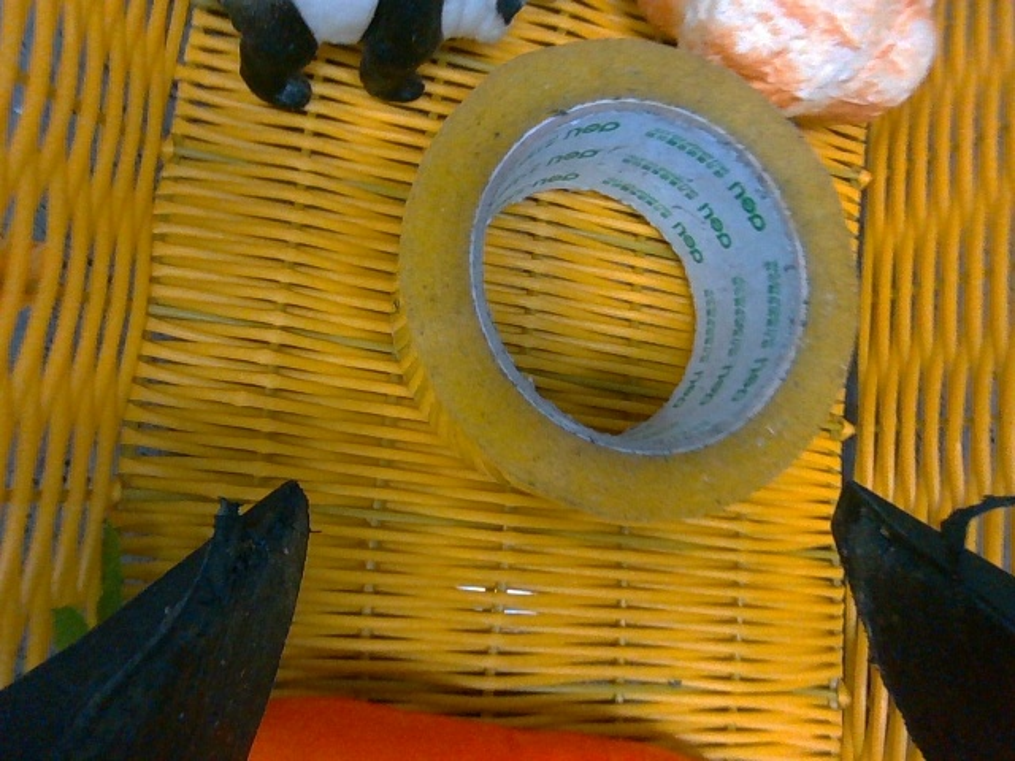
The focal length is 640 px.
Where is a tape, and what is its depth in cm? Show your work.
Location: (636, 122)
Edge pixels: (408, 199), (848, 359)
Apparent size = sqrt((848 - 408)**2 + (359 - 199)**2) = 468 px
Real size ~ 10.8 cm
Distance from the camera = focal length * real size / apparent size = 640 * 10.8 / 468 = 14.8 cm
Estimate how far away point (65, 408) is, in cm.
13.9
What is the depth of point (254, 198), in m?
0.170
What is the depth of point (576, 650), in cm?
17.7
